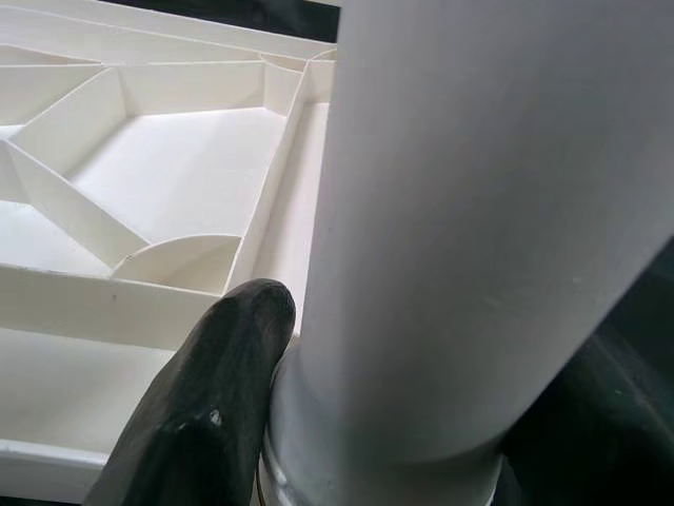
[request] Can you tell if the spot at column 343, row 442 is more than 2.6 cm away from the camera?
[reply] Yep
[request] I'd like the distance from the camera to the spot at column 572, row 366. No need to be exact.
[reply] 6 cm
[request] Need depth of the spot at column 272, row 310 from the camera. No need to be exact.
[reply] 8 cm
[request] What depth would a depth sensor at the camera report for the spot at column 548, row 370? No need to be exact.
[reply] 6 cm
